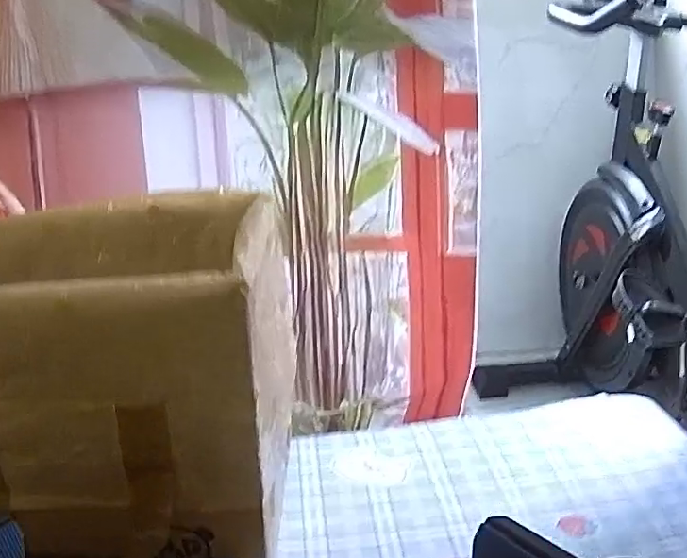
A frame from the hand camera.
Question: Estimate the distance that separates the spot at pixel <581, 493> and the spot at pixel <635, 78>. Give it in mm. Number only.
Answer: 1045

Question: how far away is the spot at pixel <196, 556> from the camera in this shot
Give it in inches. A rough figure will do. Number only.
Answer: 15

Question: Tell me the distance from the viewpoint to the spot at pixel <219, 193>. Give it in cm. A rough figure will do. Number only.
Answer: 52

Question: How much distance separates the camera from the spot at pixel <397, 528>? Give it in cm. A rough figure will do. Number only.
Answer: 48

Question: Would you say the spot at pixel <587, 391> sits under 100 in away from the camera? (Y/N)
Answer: Y

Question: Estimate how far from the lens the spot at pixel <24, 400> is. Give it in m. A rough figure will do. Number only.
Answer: 0.35

